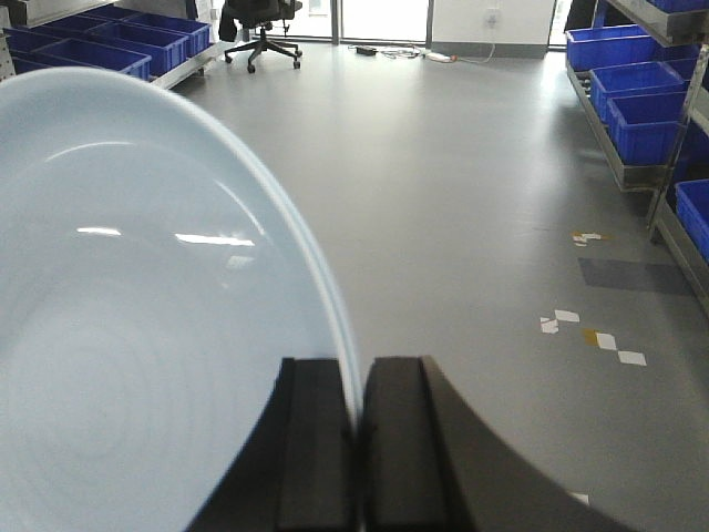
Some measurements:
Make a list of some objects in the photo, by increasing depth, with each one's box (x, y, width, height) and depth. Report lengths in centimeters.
1. blue plastic bin: [676, 180, 33, 82], 181.4 cm
2. metal shelf rack: [567, 0, 142, 316], 188.2 cm
3. blue plastic bin: [608, 93, 77, 73], 209.6 cm
4. blue plastic bin: [590, 62, 95, 61], 274.5 cm
5. blue plastic bin: [35, 39, 116, 41], 292.6 cm
6. blue plastic bin: [90, 22, 98, 53], 327.1 cm

